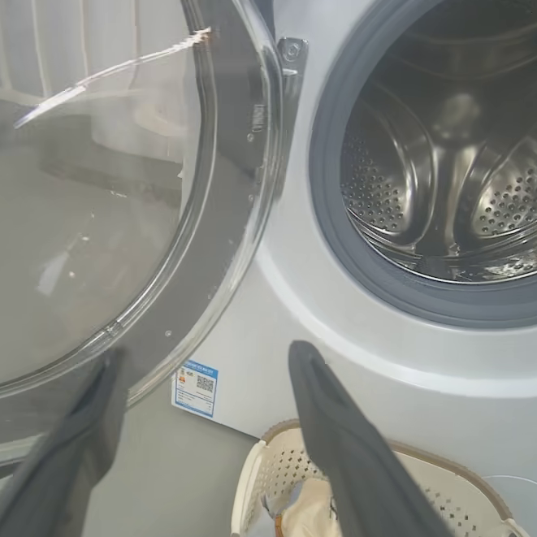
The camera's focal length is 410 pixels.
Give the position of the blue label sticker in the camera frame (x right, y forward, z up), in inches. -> (-1.4, 22.7, -6.4)
